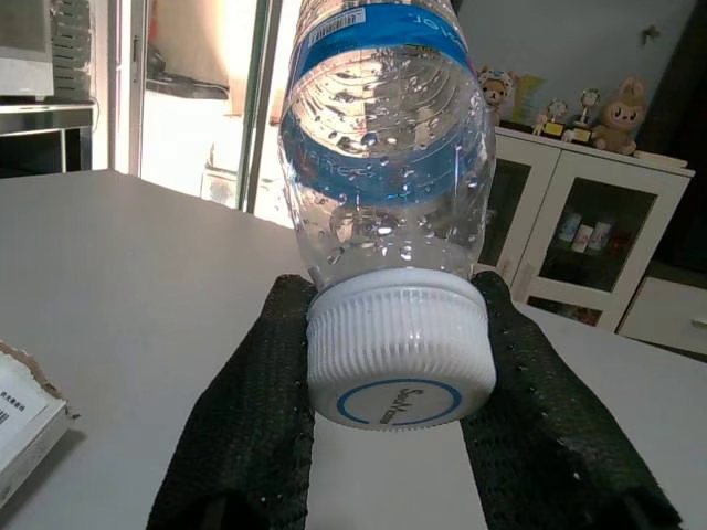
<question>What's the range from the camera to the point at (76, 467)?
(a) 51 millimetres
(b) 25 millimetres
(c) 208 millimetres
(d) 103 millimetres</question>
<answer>c</answer>
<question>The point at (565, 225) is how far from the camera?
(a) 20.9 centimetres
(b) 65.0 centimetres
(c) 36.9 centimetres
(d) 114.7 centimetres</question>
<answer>d</answer>
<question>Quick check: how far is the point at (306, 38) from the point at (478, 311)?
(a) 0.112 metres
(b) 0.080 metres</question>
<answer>b</answer>
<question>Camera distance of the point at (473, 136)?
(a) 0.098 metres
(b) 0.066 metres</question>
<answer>a</answer>
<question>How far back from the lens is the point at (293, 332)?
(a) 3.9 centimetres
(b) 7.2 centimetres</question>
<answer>b</answer>
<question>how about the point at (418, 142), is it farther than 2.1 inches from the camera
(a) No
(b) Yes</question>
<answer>b</answer>
